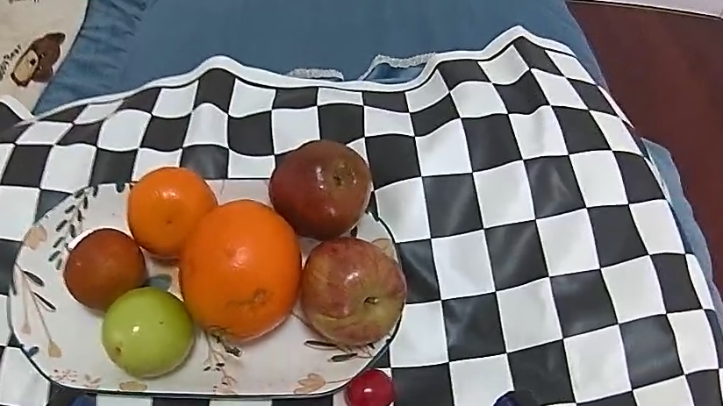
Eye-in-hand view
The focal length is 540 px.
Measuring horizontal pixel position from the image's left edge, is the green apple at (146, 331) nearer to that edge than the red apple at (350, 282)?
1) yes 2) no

1

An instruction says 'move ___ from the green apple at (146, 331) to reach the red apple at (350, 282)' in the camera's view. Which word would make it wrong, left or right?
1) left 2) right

1

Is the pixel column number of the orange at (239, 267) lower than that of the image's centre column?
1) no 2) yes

2

